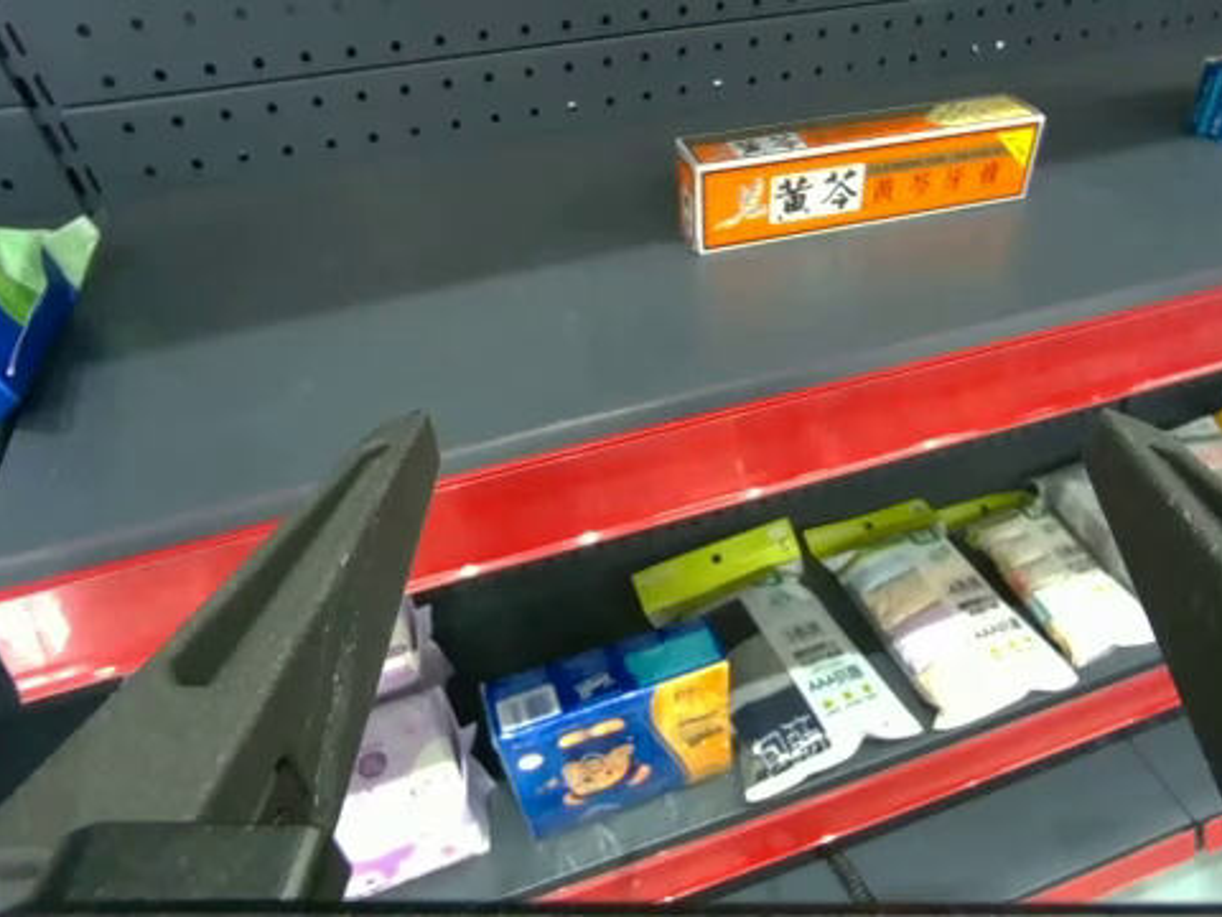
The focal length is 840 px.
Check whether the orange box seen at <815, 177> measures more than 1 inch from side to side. yes
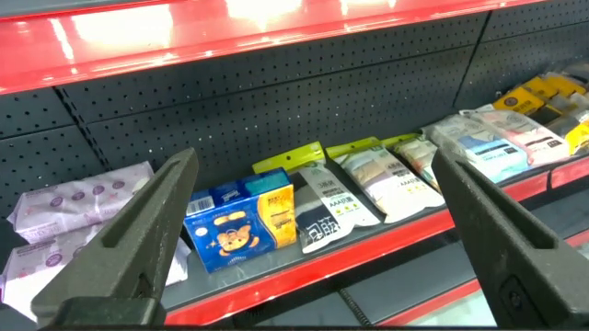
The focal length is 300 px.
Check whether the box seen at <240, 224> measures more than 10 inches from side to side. no
